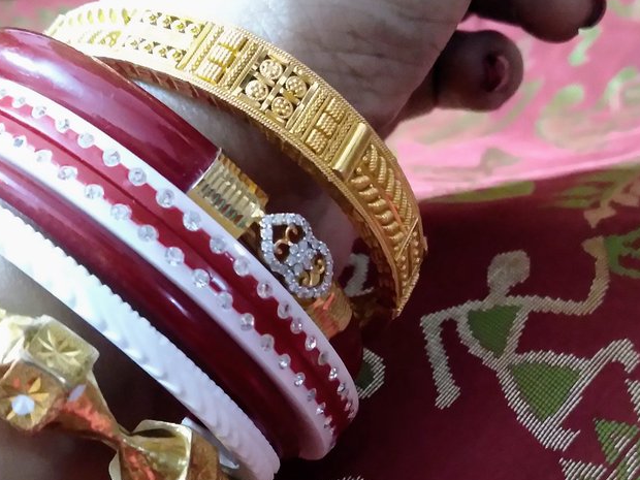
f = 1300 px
Input: Camera distance of the patterned gold bangle at <276, 115>? Reply in plain English.
Output: I'd say 17.4 centimeters.
Input: what is distance of the white bangle at <131, 173> to the camera
Reply in plain English.
Output: It's roughly 16.7 centimeters from the lens.
